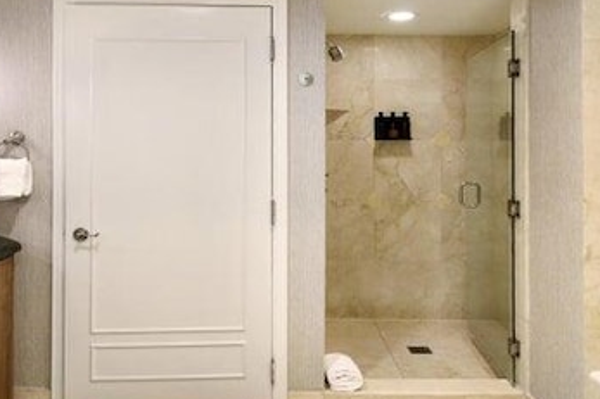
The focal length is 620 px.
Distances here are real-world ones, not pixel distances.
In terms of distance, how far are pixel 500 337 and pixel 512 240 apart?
36.1 inches

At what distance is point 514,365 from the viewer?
10.7ft

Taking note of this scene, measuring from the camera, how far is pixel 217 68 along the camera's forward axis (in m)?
3.18

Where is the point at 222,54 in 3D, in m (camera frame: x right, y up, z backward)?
(-0.38, 0.71, -3.18)

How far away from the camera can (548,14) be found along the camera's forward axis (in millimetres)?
2947

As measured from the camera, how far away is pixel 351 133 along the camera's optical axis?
4.91 m

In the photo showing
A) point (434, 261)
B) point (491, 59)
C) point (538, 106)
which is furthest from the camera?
point (434, 261)

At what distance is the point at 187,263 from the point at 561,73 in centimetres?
195

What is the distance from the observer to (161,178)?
314cm

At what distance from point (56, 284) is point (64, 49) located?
1153 millimetres

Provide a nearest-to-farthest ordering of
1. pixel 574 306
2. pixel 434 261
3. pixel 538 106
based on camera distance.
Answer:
pixel 574 306 → pixel 538 106 → pixel 434 261

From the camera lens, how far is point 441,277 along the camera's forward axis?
16.0 feet

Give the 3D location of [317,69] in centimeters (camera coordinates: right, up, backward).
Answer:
(9, 64, -321)

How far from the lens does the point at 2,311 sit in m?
2.81

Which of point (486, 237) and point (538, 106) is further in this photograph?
point (486, 237)

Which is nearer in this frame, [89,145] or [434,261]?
[89,145]

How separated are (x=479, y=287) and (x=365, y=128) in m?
1.49

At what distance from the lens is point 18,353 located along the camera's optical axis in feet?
10.2

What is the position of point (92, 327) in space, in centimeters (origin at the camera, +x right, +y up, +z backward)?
(-104, -65, -311)

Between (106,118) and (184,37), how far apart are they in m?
0.55

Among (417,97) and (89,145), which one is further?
(417,97)

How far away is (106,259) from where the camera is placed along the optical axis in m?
3.12

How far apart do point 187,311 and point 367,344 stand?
60.2 inches
